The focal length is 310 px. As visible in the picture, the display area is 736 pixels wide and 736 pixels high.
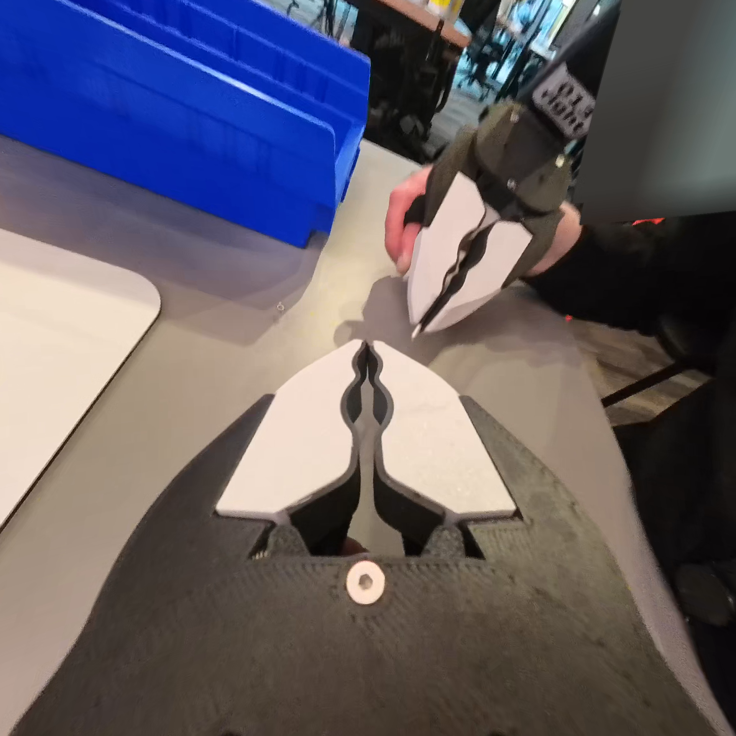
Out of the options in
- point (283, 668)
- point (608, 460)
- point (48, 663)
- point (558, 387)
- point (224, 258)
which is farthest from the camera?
point (558, 387)

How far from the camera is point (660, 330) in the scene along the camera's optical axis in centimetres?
33.0

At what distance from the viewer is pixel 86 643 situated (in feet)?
0.15

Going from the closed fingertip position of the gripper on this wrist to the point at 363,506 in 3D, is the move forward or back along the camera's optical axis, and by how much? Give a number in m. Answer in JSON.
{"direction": "forward", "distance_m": 0.034}

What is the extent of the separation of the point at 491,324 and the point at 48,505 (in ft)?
1.12

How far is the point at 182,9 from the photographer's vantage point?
299 millimetres

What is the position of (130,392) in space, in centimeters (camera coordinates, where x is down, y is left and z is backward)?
(1.3, 12.8, -16.7)

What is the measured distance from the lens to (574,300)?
357 millimetres

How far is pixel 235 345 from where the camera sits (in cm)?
20.4

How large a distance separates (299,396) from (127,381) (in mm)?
134

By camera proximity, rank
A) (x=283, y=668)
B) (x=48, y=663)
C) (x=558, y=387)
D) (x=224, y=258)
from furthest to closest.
(x=558, y=387) → (x=224, y=258) → (x=48, y=663) → (x=283, y=668)

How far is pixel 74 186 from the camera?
22.8cm

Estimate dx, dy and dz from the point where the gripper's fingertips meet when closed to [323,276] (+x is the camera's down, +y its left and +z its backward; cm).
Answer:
(-6.9, 3.9, -12.7)

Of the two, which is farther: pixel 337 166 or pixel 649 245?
pixel 649 245

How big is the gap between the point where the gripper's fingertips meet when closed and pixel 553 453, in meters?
0.20

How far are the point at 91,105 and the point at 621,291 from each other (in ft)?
1.60

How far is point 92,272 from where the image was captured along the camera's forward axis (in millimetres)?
192

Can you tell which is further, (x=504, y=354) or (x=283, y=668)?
(x=504, y=354)

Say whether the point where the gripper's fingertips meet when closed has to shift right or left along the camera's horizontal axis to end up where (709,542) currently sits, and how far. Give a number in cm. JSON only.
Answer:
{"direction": "right", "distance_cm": 23.3}

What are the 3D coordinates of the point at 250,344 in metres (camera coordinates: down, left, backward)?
(-0.016, 0.079, -0.208)

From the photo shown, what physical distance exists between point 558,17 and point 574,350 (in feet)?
15.85

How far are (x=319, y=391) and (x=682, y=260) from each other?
406mm

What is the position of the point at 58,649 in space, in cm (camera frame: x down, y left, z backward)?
(10.3, 11.2, -11.2)

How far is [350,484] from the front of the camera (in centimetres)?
7.0

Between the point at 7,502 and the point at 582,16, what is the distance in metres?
3.36

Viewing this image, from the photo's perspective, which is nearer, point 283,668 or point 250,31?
point 283,668

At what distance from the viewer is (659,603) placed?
0.684 ft
